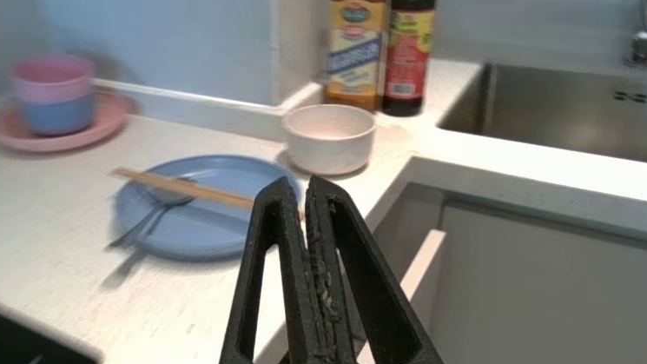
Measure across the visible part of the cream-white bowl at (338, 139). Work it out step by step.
Physical size ≈ 10.0 cm
Opposite edges: (287, 139), (373, 139)
Size in the image = 373 - 287 = 86 px
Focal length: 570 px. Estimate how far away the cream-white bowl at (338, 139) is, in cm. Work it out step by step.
Depth = focal length * physical size / size in the image = 570 * 10.0 / 86 = 66.3 cm
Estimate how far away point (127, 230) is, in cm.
56.4
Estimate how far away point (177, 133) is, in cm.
79.0
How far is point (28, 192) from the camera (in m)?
0.68
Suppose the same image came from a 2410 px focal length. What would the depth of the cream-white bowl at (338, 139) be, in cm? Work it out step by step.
Depth = focal length * physical size / size in the image = 2410 * 10.0 / 86 = 280.2 cm
